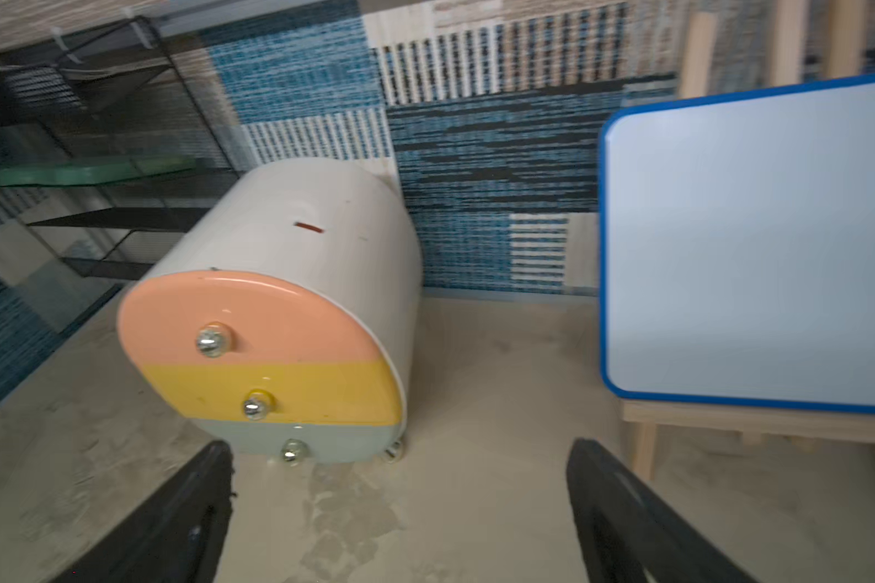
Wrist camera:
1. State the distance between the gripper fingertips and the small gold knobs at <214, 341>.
21.4 centimetres.
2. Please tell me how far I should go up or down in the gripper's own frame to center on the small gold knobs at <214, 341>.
8.2 centimetres down.
